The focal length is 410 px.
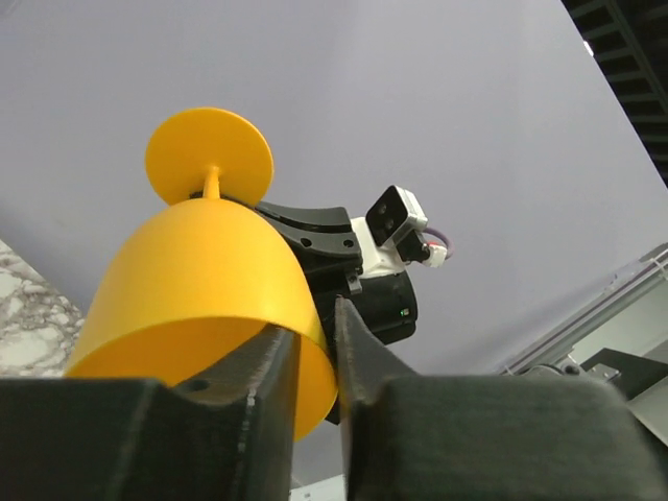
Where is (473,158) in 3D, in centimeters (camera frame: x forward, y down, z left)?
(68.7, -16.4, -22.9)

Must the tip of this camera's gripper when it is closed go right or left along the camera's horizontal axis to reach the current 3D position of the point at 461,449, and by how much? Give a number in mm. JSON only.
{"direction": "right", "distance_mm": 16}

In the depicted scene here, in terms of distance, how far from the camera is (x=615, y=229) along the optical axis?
0.732 meters

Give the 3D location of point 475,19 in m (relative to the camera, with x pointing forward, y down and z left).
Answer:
(0.619, -0.361, -0.211)

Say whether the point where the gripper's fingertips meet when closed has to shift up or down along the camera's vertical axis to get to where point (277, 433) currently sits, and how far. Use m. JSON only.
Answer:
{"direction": "down", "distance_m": 0.018}

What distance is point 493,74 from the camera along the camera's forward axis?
0.644 meters

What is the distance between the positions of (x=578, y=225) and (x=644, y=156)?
151 millimetres

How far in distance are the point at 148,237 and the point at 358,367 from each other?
97 mm

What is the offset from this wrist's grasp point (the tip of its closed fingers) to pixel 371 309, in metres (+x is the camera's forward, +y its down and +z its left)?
(0.216, 0.029, -0.037)

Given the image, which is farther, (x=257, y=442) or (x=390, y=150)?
(x=390, y=150)

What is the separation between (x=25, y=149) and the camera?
690mm

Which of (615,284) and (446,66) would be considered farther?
(615,284)

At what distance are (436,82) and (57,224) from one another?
2.298ft

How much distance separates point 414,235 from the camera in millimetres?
319

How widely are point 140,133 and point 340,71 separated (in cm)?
34.9

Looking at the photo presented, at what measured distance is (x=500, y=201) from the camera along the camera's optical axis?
0.713 metres

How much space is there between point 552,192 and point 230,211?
0.693m

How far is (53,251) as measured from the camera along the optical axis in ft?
2.428

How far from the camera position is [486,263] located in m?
0.753

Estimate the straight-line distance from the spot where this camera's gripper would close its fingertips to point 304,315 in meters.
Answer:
0.021

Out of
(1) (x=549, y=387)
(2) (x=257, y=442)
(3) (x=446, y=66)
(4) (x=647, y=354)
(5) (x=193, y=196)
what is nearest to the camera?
(1) (x=549, y=387)

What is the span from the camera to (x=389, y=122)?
66.9 centimetres

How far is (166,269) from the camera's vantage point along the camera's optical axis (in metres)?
0.124

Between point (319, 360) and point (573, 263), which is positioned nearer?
point (319, 360)

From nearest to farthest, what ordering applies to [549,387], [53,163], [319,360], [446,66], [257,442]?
[549,387], [257,442], [319,360], [446,66], [53,163]

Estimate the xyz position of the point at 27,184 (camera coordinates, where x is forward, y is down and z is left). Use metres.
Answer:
(0.706, -0.125, 0.541)

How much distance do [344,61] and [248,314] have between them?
0.618 metres
